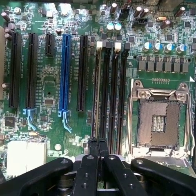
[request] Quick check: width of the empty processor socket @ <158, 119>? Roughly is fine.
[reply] around 0.05m
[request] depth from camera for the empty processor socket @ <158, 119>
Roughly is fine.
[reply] around 0.19m
